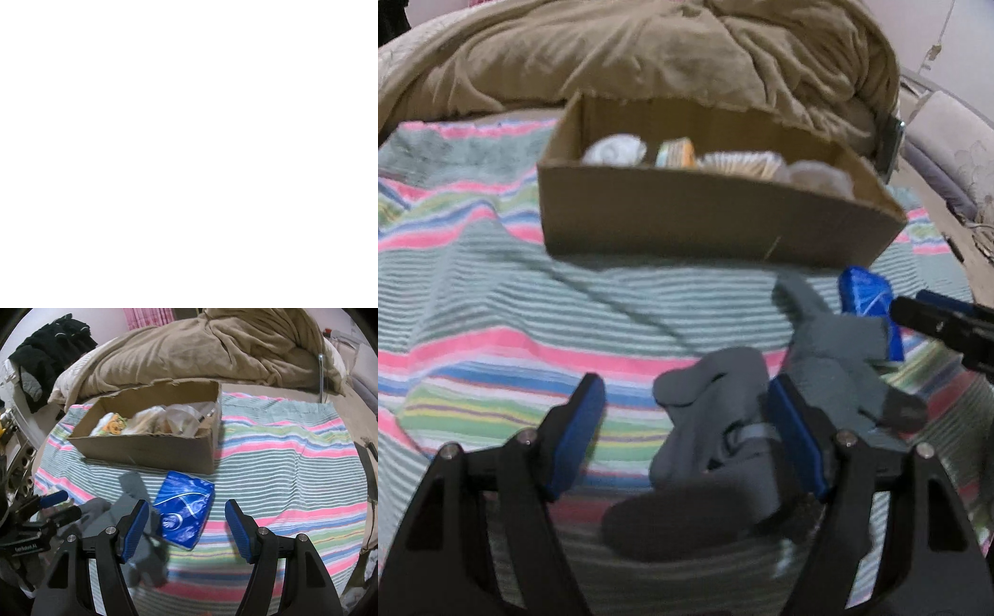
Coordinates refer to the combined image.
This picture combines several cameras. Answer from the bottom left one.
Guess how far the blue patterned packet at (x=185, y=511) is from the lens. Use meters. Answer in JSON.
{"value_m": 0.141}
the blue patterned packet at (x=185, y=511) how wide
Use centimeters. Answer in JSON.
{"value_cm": 6.0}
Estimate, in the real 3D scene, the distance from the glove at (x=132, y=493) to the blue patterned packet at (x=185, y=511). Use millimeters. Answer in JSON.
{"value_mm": 70}
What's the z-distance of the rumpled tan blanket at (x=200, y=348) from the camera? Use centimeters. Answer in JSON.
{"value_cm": 33.5}
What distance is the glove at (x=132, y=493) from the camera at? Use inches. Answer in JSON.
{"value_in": 6.5}
